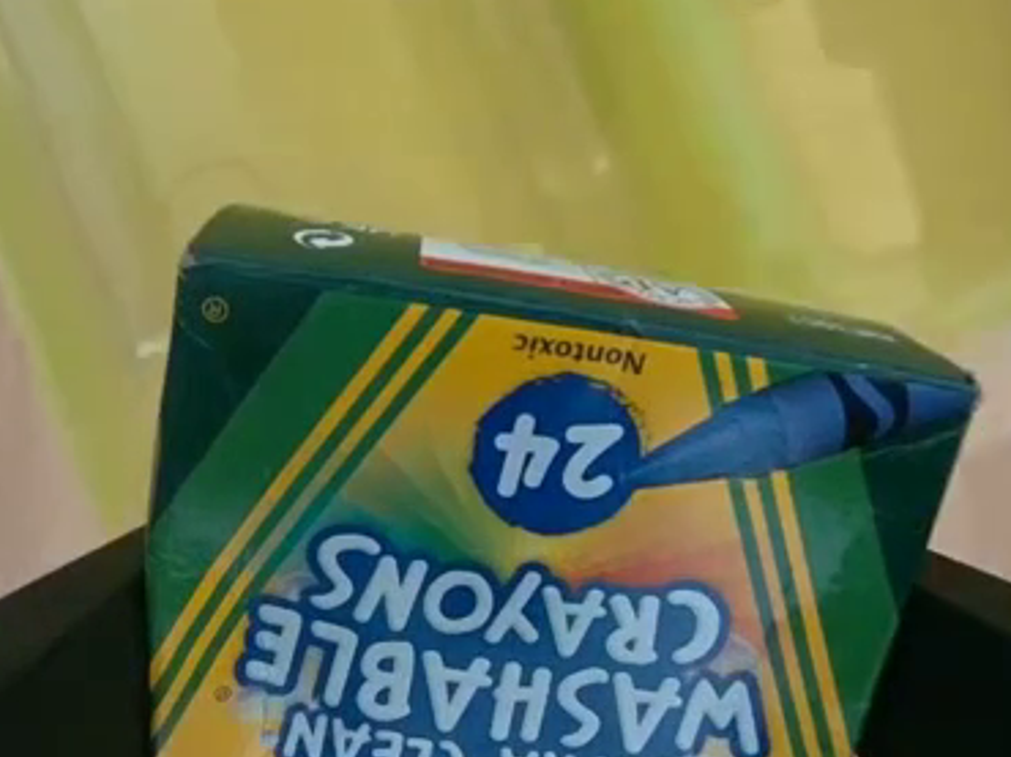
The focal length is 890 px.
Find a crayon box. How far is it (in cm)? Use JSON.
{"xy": [547, 550], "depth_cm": 7.5}
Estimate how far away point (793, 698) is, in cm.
7.9
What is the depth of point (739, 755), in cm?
8.0
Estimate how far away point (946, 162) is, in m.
0.215
